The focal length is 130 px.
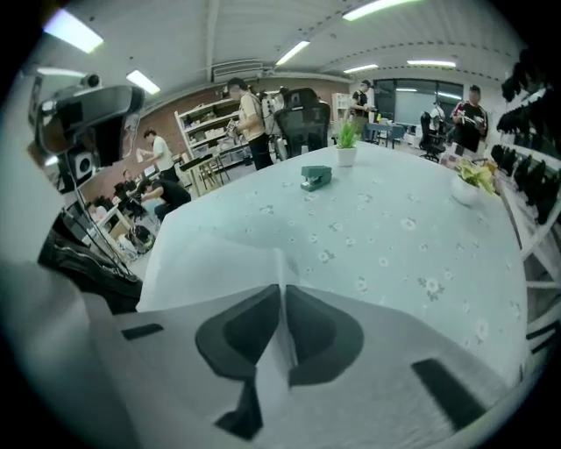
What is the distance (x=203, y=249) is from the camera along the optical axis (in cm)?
17.5

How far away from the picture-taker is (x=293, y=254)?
0.472 feet

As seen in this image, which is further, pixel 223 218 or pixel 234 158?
pixel 234 158

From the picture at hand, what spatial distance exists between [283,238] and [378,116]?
3892 millimetres

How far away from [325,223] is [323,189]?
0.300 feet

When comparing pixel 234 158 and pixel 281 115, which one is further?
pixel 234 158

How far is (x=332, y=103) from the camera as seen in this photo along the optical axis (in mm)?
4231

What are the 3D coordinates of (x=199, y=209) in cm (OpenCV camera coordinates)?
(-19.5, -2.6, 28.0)

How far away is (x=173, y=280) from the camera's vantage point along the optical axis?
14.0 cm

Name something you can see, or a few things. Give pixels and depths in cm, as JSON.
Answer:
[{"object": "sheet", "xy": [219, 262], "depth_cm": 14.9}, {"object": "stapler", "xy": [315, 178], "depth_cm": 23.7}]

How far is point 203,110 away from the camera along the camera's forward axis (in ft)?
8.658

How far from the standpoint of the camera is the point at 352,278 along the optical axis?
109 millimetres

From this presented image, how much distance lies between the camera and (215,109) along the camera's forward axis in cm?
279.0

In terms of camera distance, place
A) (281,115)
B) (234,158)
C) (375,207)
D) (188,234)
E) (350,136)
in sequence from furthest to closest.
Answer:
(234,158)
(281,115)
(350,136)
(188,234)
(375,207)

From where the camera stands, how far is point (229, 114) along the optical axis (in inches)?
117.63

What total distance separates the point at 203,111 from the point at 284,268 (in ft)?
14.701

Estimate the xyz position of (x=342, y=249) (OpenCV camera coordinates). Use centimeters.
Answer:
(6.6, 3.2, 13.5)

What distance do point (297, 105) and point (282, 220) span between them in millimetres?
1228
